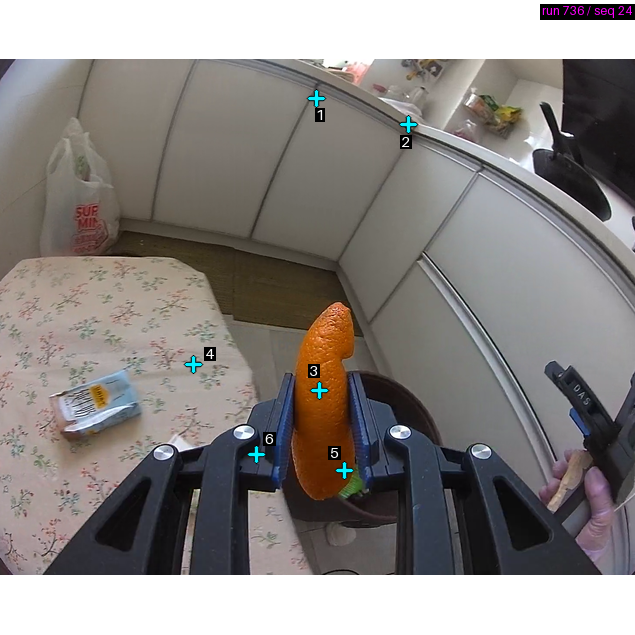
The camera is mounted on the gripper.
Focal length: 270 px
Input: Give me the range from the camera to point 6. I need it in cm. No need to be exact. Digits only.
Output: 7
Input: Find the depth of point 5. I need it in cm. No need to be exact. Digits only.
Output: 10
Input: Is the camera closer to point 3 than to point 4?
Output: Yes
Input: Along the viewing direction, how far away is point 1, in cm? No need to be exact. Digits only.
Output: 66
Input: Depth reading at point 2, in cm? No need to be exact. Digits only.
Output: 75
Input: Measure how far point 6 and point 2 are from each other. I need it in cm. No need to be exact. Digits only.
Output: 107
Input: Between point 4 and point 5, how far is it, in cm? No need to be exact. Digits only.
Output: 32
